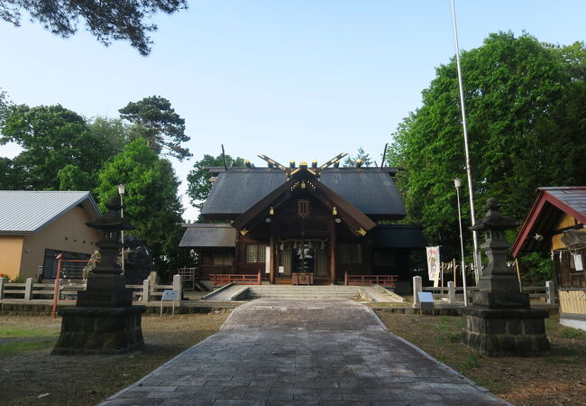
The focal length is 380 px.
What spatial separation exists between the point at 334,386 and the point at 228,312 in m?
9.61

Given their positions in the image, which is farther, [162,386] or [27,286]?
[27,286]

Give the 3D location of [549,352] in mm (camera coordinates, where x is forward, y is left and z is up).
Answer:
(7707, -5199, -3025)

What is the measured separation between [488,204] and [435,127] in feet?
57.7

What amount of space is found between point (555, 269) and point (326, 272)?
13.1m

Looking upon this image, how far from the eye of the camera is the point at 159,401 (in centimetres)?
473

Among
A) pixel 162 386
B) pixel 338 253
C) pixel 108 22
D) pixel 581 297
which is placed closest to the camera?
pixel 162 386

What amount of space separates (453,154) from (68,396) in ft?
79.5

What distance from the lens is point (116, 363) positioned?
23.2 feet

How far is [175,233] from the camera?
32.5 metres

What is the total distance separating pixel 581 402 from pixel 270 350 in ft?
17.4

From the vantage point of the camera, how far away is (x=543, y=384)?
18.6 ft

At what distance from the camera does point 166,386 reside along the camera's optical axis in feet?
17.7

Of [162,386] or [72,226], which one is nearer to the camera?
[162,386]

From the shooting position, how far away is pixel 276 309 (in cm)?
1397

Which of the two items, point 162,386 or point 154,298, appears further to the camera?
point 154,298

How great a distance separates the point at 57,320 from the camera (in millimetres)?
13695

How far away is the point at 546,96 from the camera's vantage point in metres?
22.4

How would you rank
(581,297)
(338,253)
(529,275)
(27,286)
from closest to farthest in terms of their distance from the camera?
(581,297) < (27,286) < (529,275) < (338,253)

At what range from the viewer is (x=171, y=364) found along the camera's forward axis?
6.79 m

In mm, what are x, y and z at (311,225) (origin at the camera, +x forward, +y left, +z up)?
(23516, -1143, -1366)

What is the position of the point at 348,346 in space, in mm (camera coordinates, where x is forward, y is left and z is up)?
(8508, -1241, -3218)

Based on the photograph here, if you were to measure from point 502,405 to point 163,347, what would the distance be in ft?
22.4
